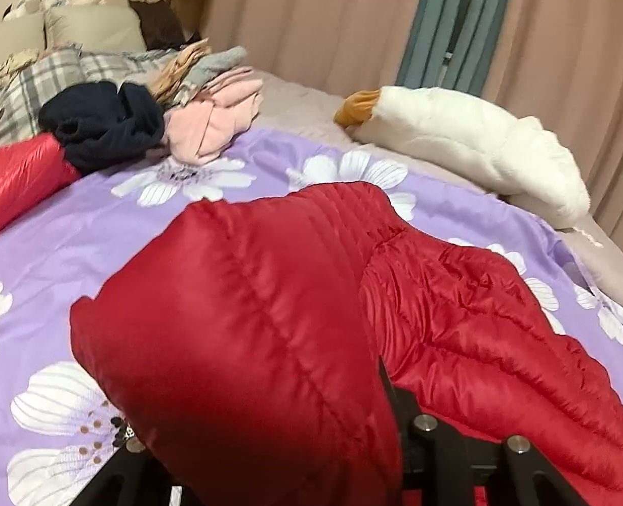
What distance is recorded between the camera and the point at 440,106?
54.1 cm

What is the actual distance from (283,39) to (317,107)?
1.742 feet

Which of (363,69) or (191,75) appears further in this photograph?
(363,69)

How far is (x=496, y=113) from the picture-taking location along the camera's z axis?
0.522 m

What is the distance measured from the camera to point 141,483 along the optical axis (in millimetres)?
49

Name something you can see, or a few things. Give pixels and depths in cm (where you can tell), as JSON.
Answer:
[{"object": "white plush goose", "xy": [472, 151], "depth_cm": 51.0}, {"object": "red puffer jacket", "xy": [253, 333]}, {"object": "purple flowered bedspread", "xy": [76, 237], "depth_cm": 30.2}]

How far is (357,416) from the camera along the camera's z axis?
0.061 metres

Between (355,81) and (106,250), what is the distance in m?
1.176

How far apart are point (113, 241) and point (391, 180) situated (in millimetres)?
436

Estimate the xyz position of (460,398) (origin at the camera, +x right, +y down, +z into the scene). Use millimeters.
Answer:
(68, 65, 120)

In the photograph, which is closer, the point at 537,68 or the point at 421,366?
the point at 421,366

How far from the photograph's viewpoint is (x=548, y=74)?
819 millimetres

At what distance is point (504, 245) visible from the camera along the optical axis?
471 millimetres

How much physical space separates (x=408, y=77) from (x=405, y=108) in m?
0.682

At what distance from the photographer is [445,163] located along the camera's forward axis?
1.821 feet

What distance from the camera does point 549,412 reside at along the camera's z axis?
109mm

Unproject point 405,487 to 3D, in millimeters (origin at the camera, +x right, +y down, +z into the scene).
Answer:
(22, 56, 57)

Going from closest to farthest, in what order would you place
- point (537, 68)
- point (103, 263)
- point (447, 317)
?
point (447, 317) < point (103, 263) < point (537, 68)
